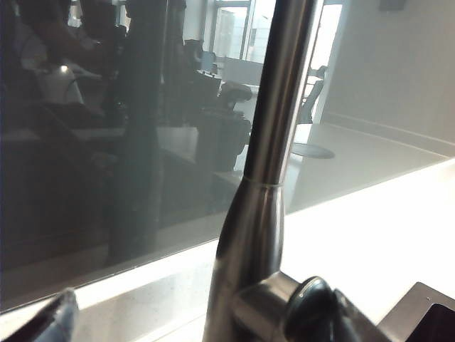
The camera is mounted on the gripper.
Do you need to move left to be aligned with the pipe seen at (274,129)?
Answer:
nope
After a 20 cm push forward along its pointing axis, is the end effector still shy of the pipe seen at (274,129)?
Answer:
nope
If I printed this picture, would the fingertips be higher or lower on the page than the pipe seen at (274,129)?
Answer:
lower
